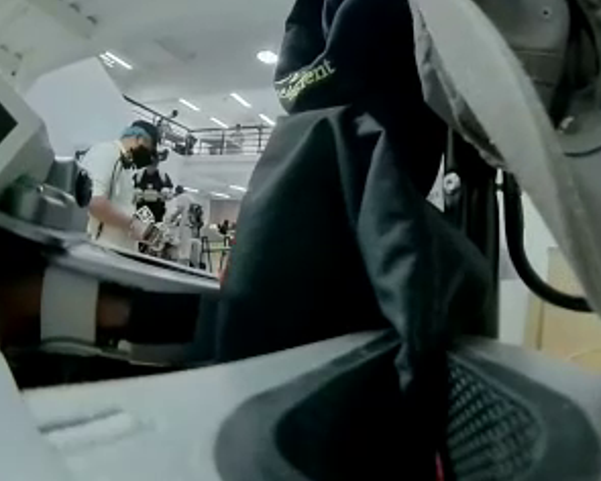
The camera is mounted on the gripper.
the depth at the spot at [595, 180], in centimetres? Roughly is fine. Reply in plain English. The distance from the camera to the spot at [595, 180] is 8 centimetres.
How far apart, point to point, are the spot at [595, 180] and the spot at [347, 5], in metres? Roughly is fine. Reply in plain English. From the spot at [595, 180] to the spot at [347, 5] it is 0.15 metres.
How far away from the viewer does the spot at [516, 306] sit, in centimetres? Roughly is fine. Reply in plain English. The camera sees the spot at [516, 306] at a depth of 144 centimetres.
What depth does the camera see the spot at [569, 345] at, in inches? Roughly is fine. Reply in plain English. The spot at [569, 345] appears at a camera distance of 36 inches.
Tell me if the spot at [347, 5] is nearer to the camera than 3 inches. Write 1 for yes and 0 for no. 0
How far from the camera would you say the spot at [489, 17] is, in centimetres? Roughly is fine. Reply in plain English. Measured from the camera, the spot at [489, 17] is 10 centimetres away.
